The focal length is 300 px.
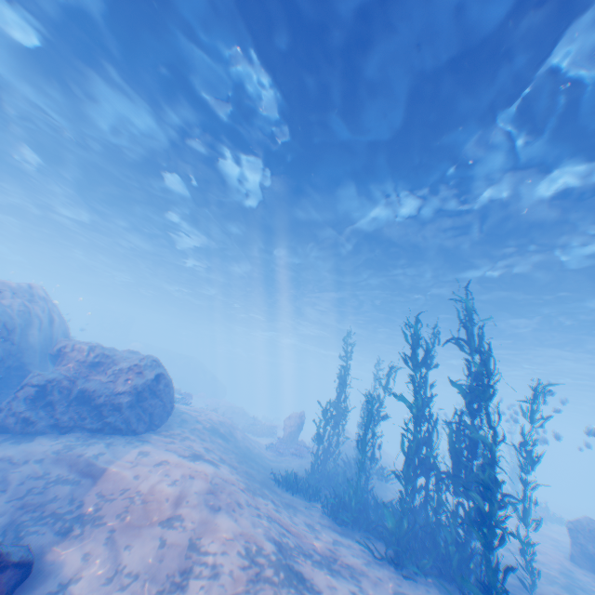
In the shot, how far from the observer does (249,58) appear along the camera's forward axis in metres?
9.25

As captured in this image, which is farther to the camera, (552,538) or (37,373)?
(552,538)

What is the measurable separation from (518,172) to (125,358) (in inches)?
678

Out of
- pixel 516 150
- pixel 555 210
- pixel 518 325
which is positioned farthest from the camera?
pixel 518 325

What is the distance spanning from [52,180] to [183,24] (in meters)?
16.5

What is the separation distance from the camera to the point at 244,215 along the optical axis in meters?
17.6

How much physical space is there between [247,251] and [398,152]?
1333cm

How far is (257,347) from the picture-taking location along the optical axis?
64.5m

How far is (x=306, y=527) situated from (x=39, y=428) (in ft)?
28.3

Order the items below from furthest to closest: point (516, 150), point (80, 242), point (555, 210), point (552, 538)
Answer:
point (80, 242)
point (552, 538)
point (555, 210)
point (516, 150)

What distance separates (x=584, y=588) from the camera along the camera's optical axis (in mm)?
10047

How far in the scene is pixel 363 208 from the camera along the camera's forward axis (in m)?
14.4

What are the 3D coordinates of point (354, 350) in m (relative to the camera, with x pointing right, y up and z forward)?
(8.32, -7.65, 43.31)

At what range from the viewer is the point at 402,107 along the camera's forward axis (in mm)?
9484

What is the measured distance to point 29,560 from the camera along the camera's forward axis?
16.9 ft

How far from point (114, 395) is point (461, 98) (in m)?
14.8

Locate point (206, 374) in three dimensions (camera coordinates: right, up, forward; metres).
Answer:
(-14.08, -11.92, 46.22)

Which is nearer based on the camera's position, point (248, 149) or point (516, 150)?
point (516, 150)

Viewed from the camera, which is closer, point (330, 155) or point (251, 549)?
point (251, 549)

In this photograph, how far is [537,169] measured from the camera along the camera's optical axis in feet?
33.8

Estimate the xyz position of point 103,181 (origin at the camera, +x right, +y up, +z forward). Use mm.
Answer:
(-11738, 7009, 18016)

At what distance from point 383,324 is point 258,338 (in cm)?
2970

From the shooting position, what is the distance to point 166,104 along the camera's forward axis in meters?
11.6
